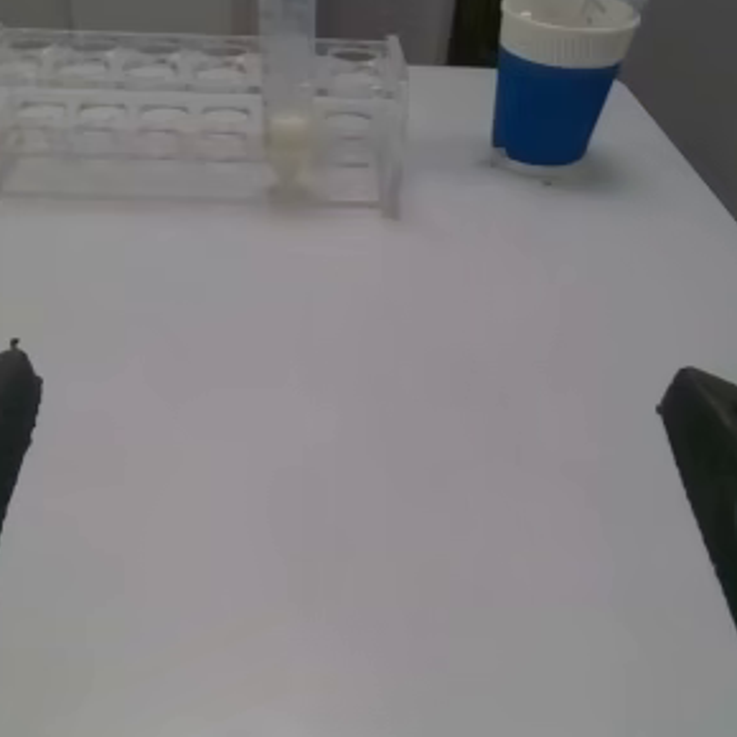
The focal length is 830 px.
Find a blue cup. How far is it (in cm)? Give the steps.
Location: (567, 47)
Opposite edges: (499, 75), (611, 83)
Size in pixels = sqrt((611 - 499)^2 + (83 - 75)^2) = 112 px
True size: about 6.3 cm
Distance = focal length * true size / size in pixels = 830 * 6.3 / 112 = 46.7 cm
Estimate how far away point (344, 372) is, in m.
0.359
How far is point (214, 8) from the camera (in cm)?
105.7
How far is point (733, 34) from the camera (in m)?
1.373
